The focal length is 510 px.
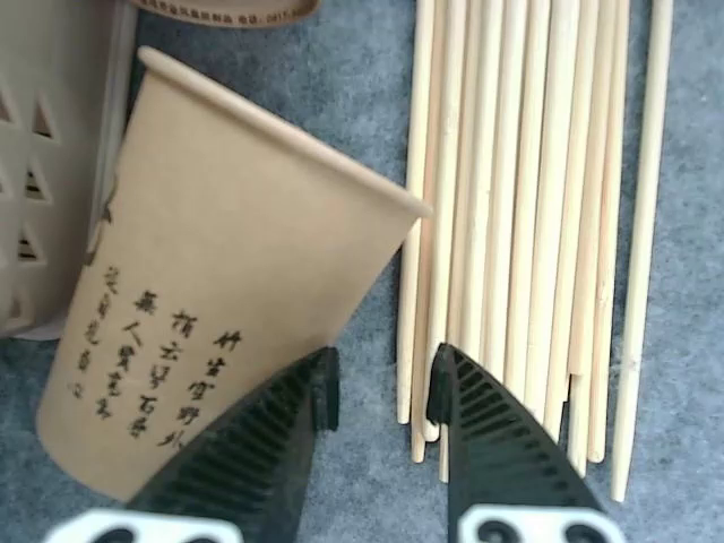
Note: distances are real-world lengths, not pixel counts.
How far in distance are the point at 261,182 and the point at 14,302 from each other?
86mm

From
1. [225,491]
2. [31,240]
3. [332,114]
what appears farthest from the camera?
[332,114]

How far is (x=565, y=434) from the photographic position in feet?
0.539

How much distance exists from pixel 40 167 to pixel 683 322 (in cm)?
19.4

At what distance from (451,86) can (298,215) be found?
8.5cm

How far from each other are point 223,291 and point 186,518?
0.134 feet

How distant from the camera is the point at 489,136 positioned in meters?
0.154

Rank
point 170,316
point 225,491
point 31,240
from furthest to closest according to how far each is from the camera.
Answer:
point 31,240, point 170,316, point 225,491

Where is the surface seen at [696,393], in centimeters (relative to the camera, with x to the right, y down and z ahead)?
(10.5, 4.0, 16.7)

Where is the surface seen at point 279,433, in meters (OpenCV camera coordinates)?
(-0.017, 0.030, 0.093)

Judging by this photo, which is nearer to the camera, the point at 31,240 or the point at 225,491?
the point at 225,491

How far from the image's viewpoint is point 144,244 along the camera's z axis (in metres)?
0.096

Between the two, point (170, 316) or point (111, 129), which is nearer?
point (170, 316)

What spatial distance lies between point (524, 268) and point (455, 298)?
0.023 metres

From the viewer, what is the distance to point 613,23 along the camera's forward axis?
0.155 metres

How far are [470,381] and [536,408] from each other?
2.21 inches

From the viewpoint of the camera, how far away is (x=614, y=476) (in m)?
0.163

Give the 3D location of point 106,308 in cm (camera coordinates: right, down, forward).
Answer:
(-5.3, 0.7, 10.2)

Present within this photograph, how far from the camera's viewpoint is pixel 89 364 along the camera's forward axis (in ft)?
0.346

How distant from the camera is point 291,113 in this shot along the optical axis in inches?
6.33

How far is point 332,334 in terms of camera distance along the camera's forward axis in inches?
4.78

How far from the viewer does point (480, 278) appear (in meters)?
0.156
